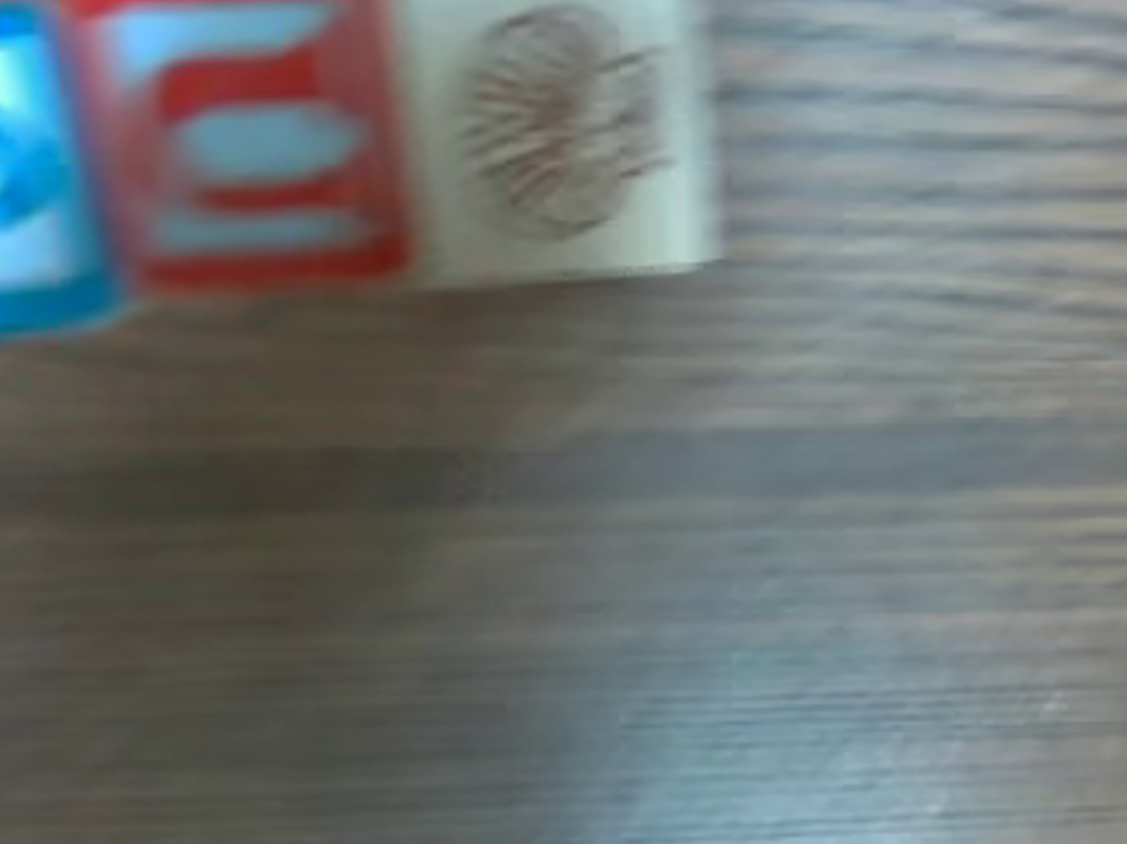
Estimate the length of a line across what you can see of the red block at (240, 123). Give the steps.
Actual span ≈ 2.9 cm
Endpoints: (92, 140), (394, 107)
Span in pixels = √((394 − 92)² + (140 − 107)²) = 304 px
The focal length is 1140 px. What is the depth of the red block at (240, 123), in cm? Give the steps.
Distance from the camera = focal length × actual span ÷ span in pixels = 1140 × 2.9 ÷ 304 = 10.9 cm
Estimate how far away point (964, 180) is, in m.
0.15
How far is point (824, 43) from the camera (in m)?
0.14
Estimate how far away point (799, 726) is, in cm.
17.5
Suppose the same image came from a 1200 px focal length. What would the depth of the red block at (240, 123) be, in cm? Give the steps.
Distance from the camera = focal length × actual span ÷ span in pixels = 1200 × 2.9 ÷ 304 = 11.4 cm
